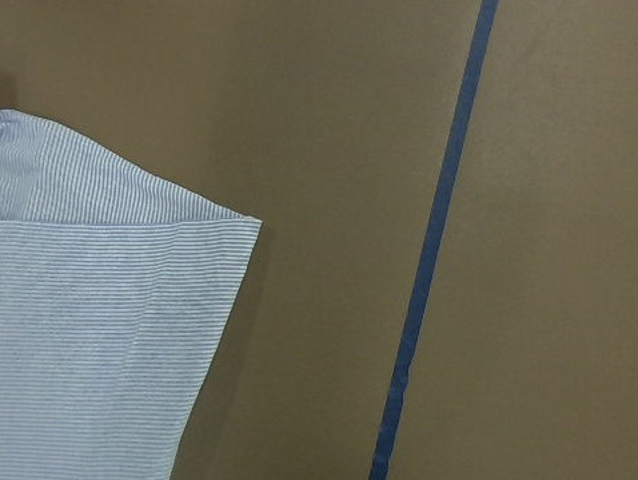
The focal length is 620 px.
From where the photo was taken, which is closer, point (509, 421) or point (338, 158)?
point (509, 421)

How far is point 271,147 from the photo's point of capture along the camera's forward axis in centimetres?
39.2

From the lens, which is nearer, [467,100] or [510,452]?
[510,452]

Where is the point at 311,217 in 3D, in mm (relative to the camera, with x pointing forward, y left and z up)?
(382, 4, 14)

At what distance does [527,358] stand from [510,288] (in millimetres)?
43

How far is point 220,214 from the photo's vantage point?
0.39 metres

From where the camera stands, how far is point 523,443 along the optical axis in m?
0.35

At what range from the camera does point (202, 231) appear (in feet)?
1.26

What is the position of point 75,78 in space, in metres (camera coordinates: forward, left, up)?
(0.411, 0.158, 0.105)

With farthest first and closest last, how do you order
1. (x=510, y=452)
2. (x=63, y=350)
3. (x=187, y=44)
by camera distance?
1. (x=187, y=44)
2. (x=63, y=350)
3. (x=510, y=452)

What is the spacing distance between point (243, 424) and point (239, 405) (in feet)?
0.04

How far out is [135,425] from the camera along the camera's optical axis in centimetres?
36.5

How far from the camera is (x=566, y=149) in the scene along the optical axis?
377 millimetres

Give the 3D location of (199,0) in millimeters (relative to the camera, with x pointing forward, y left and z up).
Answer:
(413, 78, 157)

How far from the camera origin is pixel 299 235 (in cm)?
38.1

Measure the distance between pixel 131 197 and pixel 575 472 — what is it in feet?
1.02

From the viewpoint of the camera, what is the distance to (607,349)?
355mm

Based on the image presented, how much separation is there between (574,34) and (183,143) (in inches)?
10.20

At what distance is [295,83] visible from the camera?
0.40 m

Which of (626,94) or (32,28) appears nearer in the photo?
(626,94)

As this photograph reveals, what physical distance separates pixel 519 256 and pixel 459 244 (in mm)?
37

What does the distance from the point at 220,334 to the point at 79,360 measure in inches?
3.37

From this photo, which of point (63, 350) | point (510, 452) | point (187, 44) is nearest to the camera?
point (510, 452)
